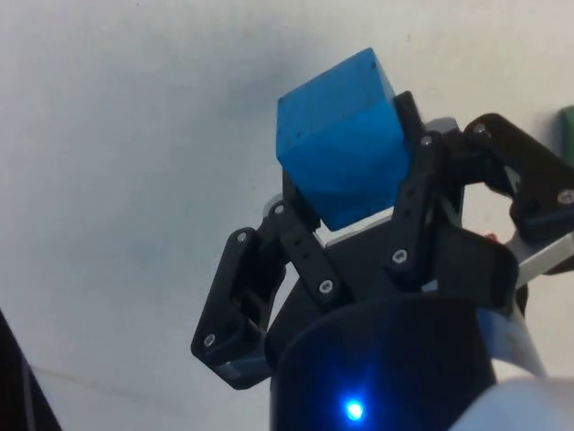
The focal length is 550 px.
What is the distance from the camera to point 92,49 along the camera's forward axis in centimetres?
34.7

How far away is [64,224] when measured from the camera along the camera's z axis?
0.44m

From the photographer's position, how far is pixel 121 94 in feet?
1.20

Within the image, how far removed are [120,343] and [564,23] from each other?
0.44 meters

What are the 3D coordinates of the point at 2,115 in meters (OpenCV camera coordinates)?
(-0.191, -0.067, 0.378)

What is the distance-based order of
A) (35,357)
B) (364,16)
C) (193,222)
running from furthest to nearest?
(35,357) → (193,222) → (364,16)

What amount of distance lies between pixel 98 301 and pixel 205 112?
0.22 meters

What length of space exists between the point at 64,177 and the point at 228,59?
0.15 meters

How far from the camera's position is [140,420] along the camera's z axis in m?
0.61

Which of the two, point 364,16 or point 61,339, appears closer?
point 364,16

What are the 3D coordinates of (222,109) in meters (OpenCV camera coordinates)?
(-0.043, -0.070, 0.371)

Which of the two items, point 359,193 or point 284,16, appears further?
point 284,16

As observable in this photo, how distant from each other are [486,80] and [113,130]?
247mm

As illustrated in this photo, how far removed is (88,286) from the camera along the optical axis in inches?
18.95

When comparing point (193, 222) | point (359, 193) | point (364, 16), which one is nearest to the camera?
point (359, 193)

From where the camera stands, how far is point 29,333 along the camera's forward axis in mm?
522

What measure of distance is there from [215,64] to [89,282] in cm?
23.3

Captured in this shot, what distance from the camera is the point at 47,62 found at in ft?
1.16

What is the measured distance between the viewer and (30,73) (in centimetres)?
35.8

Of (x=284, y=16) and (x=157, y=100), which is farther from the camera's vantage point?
(x=157, y=100)

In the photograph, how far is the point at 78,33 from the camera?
0.34 m

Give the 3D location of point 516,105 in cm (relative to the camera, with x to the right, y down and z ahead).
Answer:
(14.9, -7.1, 36.4)

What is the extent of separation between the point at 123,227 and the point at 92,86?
0.390 ft
